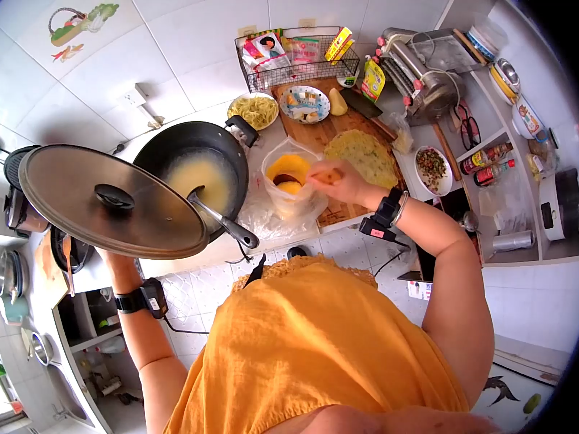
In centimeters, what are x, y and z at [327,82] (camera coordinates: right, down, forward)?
(17.4, -54.6, 78.1)

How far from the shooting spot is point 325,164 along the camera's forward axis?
0.381 m

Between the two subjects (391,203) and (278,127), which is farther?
(278,127)

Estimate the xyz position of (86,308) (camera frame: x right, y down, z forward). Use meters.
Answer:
(-1.315, 0.616, 0.905)

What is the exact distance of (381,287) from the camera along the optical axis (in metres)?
1.382

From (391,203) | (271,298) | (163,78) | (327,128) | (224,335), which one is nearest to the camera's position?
(224,335)

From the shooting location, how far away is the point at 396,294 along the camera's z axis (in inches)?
52.04

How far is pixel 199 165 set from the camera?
0.602 m

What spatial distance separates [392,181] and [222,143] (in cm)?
55.9

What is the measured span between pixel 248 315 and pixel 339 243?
3.933 feet

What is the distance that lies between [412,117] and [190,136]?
0.783 meters

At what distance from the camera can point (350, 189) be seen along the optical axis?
14.99 inches

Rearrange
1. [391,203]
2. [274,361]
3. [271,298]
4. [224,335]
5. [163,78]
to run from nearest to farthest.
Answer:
[274,361]
[224,335]
[271,298]
[391,203]
[163,78]

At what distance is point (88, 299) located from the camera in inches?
36.39

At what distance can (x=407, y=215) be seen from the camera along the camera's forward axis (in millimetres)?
343

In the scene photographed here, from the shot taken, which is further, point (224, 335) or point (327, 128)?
point (327, 128)

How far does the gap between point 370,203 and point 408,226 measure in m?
0.083

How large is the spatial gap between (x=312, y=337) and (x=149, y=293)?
0.255 m

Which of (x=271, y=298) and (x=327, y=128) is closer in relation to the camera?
(x=271, y=298)

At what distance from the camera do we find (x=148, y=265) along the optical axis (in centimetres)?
57.9

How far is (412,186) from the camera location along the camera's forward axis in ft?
2.450

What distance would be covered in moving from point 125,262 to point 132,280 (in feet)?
0.111

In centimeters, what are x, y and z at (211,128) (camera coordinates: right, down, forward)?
(-20.5, -24.2, 54.0)
